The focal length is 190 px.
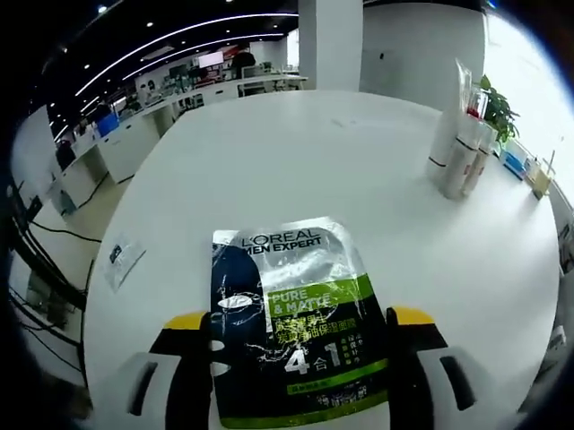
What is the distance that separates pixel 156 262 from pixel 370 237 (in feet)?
0.65

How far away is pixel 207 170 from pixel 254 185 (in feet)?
0.30

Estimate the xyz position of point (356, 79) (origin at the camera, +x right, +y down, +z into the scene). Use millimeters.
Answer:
(847, -2054, 1941)

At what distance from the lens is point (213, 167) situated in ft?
0.81

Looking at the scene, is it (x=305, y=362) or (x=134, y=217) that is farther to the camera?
(x=134, y=217)

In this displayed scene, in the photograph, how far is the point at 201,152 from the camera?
0.941 feet

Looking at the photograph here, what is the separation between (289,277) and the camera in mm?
131

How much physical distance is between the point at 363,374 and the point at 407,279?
0.270 ft

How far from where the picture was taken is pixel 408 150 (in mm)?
289

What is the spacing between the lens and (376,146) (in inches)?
11.43

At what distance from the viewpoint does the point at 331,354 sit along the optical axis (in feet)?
0.31

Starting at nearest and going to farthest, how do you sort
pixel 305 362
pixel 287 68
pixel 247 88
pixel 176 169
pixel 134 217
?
pixel 305 362
pixel 134 217
pixel 176 169
pixel 247 88
pixel 287 68

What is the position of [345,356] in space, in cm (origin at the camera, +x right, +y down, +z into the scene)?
(3.0, 7.8, 9.2)

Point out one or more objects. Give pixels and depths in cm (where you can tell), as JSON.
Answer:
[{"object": "small clear packet", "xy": [121, 260]}, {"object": "white table", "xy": [341, 170], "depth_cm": 23.1}, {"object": "potted plant", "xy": [498, 107]}]

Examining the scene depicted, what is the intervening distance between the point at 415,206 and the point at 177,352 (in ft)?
0.80

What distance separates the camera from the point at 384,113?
0.49 meters

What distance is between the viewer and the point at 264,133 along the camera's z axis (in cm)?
32.5

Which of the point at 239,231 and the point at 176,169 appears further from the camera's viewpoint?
the point at 176,169
